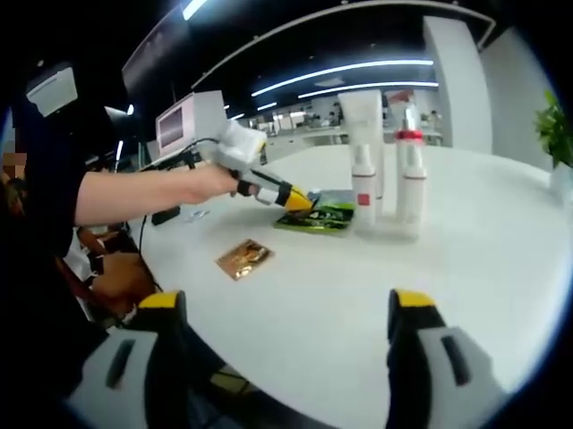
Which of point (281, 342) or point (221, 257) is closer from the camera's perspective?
point (281, 342)

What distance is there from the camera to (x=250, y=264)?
22.5 centimetres

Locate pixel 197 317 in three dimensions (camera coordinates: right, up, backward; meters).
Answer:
(-0.091, -0.109, -0.156)

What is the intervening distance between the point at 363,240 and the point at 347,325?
0.12m

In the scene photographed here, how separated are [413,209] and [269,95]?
513.6 centimetres

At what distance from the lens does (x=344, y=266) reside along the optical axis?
0.19 m

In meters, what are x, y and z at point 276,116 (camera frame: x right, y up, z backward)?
(-0.245, 2.499, -4.472)

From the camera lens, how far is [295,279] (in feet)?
0.63

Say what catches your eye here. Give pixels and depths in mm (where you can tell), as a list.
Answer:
- gold-brown sachet (243, 257): 240 mm
- green sachet (327, 217): 288 mm
- screen (171, 127): 722 mm
- red band (410, 135)
- tall tube (363, 116): 210 mm

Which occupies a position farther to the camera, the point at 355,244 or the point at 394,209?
the point at 394,209

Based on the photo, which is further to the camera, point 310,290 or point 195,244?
point 195,244

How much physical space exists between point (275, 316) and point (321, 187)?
33.3 centimetres

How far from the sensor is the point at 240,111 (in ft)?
14.96

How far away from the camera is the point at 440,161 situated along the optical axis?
482mm

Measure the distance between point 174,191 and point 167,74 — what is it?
3.97 meters

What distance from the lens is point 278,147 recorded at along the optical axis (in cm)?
291.0

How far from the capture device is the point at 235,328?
14.3 cm

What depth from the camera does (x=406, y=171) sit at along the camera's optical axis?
0.545ft
